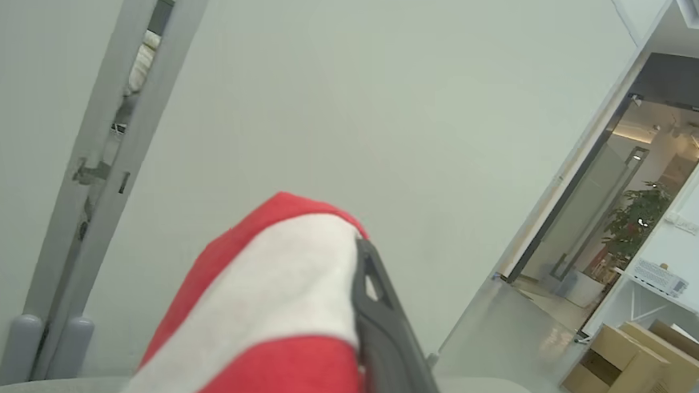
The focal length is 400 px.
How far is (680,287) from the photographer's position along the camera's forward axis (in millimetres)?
2744

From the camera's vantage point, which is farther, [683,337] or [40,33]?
[683,337]

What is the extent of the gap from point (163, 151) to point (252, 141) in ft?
0.453

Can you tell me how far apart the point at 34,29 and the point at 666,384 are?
2.623 meters

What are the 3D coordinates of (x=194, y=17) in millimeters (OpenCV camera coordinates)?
(-212, -246, 540)

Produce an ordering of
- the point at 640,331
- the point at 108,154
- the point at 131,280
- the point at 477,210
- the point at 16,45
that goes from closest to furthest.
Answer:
the point at 16,45 → the point at 108,154 → the point at 131,280 → the point at 477,210 → the point at 640,331

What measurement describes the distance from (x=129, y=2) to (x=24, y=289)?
0.448 metres

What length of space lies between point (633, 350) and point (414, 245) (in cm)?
164.5

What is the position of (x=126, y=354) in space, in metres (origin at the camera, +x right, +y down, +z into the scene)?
(-0.416, 0.296, 0.696)

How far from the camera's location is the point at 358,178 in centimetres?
78.9

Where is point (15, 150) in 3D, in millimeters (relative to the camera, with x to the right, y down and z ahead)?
(-437, -60, 490)

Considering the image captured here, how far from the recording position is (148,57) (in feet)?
1.757

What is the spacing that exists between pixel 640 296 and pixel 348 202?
3.113m

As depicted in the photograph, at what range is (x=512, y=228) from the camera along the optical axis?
1.132 m

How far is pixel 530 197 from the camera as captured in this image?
43.78 inches

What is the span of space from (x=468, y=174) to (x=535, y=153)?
23.1 centimetres

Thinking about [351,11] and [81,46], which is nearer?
[81,46]

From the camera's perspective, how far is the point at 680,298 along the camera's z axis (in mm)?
2728

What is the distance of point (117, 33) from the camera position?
0.502 metres

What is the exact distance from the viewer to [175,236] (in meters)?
0.650

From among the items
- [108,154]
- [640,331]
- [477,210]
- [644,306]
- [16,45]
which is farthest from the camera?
[644,306]

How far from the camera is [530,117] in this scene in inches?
38.28

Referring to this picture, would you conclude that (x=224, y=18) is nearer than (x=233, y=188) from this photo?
Yes
